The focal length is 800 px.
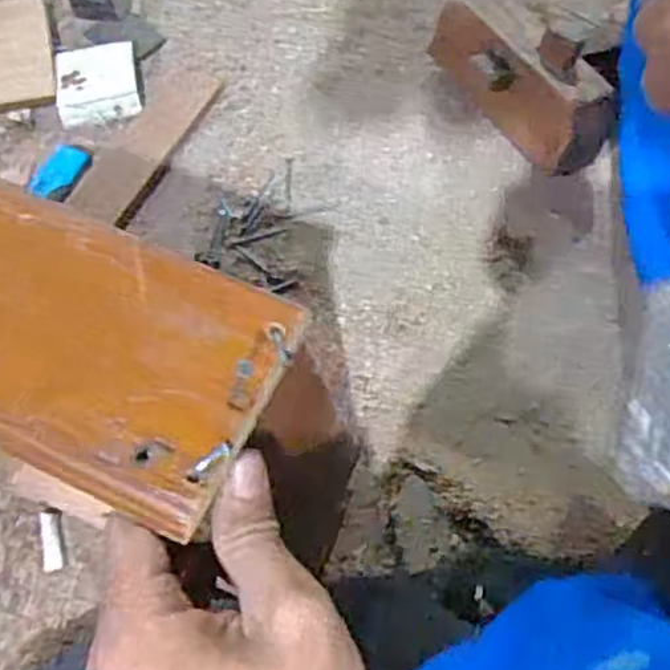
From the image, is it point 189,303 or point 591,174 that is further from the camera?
point 591,174

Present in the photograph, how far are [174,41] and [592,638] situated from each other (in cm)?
52.0

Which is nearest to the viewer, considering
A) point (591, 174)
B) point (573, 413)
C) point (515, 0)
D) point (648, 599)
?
point (648, 599)

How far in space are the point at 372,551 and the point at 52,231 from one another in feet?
0.768

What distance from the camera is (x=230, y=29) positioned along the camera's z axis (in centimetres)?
58.8

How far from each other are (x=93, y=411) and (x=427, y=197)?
0.301 m

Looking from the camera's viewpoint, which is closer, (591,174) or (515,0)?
(591,174)

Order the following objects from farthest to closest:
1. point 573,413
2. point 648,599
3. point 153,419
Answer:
point 573,413
point 153,419
point 648,599

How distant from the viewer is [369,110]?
55.1cm

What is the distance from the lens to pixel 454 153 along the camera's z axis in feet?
1.745

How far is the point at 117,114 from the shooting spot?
55.2cm

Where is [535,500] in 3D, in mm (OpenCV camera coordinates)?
(111, 91, 444)

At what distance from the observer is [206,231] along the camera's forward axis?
51.7 cm

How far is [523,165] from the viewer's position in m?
0.516

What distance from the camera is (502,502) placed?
443 mm

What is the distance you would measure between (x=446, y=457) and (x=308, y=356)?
9.9 centimetres

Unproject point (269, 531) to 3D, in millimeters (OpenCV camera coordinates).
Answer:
(-21, 66, 283)

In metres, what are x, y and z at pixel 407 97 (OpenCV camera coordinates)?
(0.052, -0.169, 0.554)

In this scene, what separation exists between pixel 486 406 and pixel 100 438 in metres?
0.251

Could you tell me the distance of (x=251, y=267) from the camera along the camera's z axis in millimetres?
505

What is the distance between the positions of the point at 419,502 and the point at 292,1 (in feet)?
1.267

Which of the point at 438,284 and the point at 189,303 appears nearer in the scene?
the point at 189,303

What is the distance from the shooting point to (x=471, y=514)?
0.432 metres
